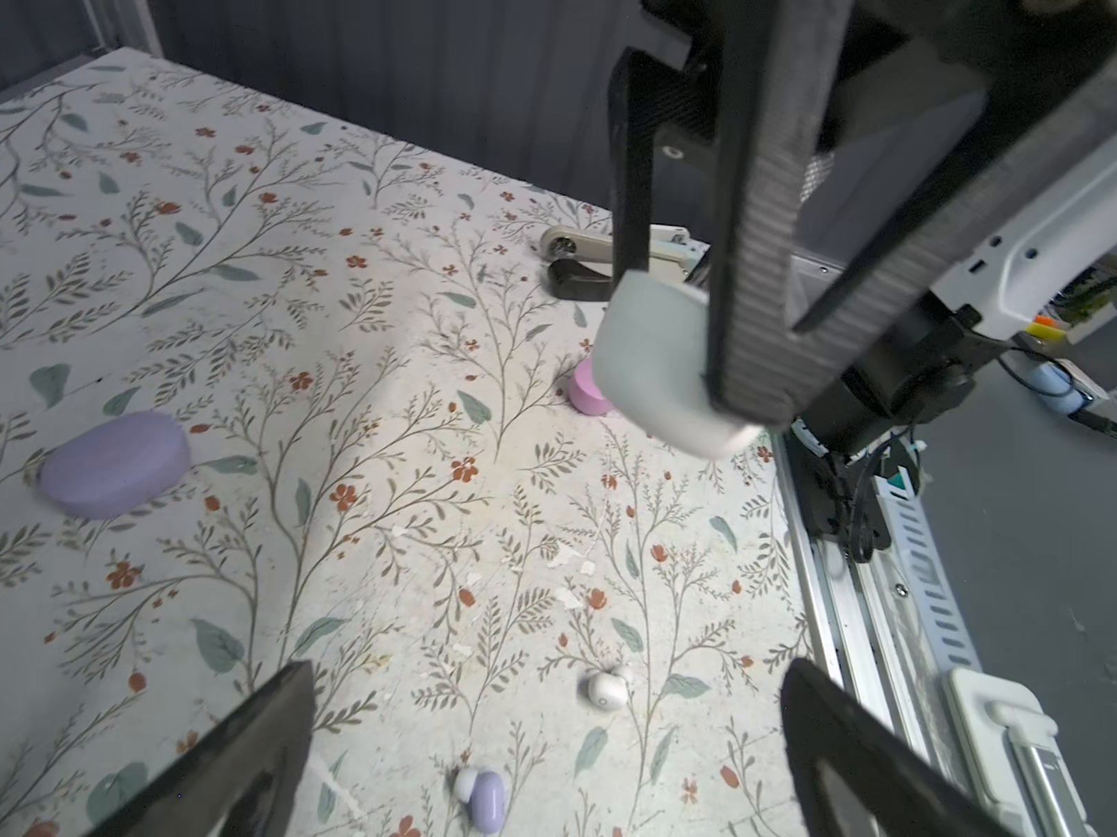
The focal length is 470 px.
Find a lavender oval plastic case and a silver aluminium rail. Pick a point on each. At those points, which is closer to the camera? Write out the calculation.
Lavender oval plastic case: pixel (114, 464), depth ~ 24.0 cm
Silver aluminium rail: pixel (831, 601), depth ~ 33.9 cm
Comparison: 24.0 < 33.9
Closer to the camera: lavender oval plastic case
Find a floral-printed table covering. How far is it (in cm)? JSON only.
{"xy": [310, 289], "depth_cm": 37.3}
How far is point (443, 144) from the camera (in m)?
0.585
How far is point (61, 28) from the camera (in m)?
0.473
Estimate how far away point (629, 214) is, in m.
0.126
